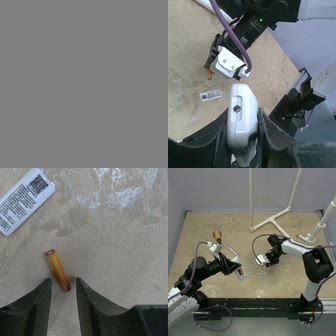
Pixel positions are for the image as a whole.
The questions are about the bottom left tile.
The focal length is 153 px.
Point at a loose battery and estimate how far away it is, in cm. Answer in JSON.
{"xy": [56, 269], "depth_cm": 13.9}
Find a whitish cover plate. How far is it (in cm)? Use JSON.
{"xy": [20, 201], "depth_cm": 12.0}
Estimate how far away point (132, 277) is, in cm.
16.2
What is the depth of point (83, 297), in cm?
9.3
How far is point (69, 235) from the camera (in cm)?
13.8
